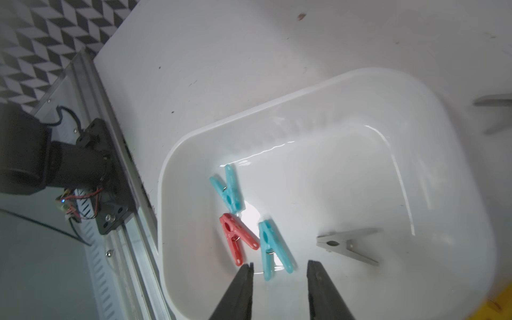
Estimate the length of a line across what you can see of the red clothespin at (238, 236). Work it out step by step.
True size: about 2.7 cm
Endpoints: (227, 241), (249, 233)
Apparent size = sqrt((249 - 227)^2 + (241 - 233)^2) = 23 px
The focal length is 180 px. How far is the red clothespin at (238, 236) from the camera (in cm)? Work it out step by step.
Depth = focal length * true size / apparent size = 180 * 2.7 / 23 = 21.1 cm
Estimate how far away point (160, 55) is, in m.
0.315
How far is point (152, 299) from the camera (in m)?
0.249
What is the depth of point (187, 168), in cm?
20.0
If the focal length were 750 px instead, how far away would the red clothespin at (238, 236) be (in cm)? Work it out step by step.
Depth = focal length * true size / apparent size = 750 * 2.7 / 23 = 88.0 cm
